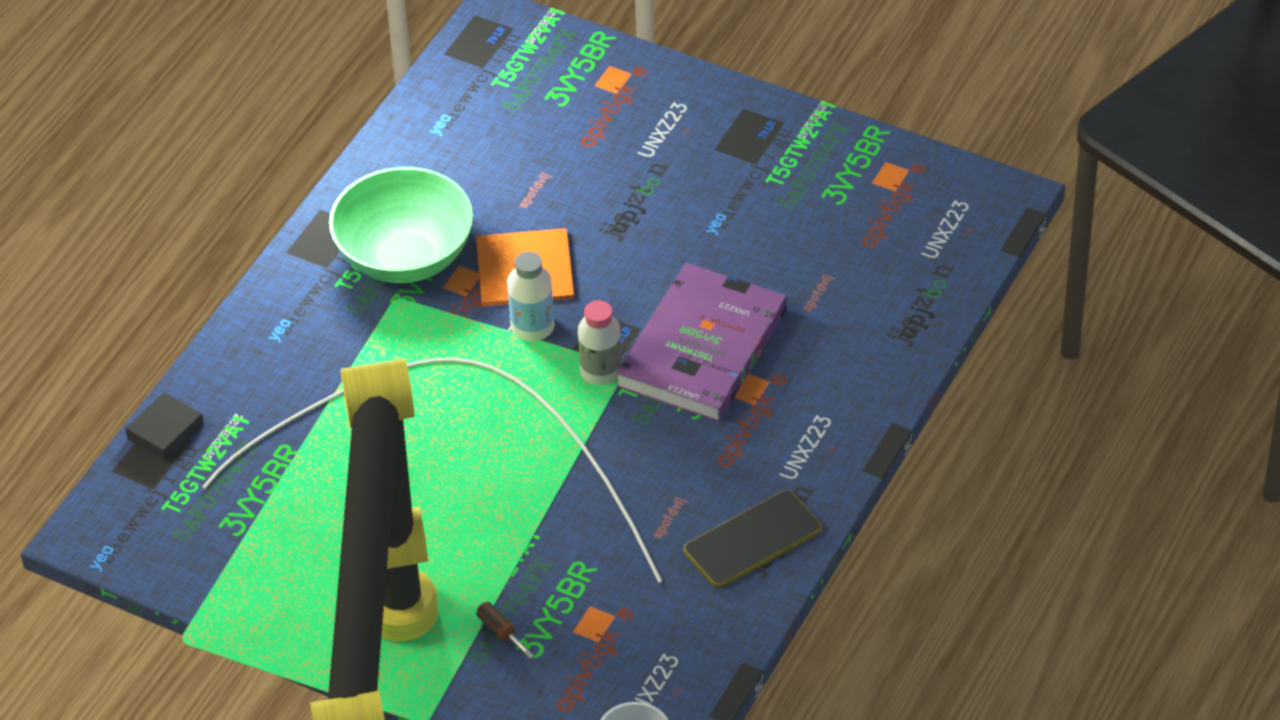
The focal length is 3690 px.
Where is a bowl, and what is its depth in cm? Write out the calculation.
Position in the image: (401, 224)
Opposite edges: (330, 225), (470, 225)
Apparent span = 470 − 330 = 140 px
Actual span ≈ 16.0 cm
Distance from the camera = focal length × actual span / apparent span = 3690 × 16.0 / 140 = 421.7 cm
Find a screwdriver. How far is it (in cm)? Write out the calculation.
Position in the image: (499, 624)
Opposite edges: (479, 605), (532, 658)
Apparent span = √((532 − 479)² + (658 − 605)²) = 75 px
Actual span ≈ 8.2 cm
Distance from the camera = focal length × actual span / apparent span = 3690 × 8.2 / 75 = 403.4 cm
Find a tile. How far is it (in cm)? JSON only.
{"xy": [505, 253], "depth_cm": 422.7}
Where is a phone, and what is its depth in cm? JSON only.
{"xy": [752, 539], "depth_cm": 393.8}
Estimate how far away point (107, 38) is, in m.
5.870
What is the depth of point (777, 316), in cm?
414.0
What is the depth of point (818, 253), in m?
4.224
